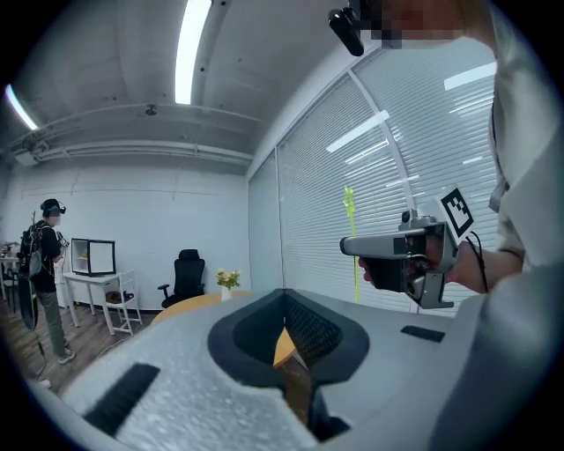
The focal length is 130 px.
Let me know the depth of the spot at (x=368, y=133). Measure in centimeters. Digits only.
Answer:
63.7
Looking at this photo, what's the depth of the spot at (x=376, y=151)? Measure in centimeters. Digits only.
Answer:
61.5
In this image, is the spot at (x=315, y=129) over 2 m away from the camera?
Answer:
no
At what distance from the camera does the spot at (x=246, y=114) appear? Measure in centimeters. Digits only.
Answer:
216.4
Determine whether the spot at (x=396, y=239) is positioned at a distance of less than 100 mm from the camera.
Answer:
no
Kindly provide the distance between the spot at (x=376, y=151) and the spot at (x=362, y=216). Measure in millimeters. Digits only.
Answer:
396
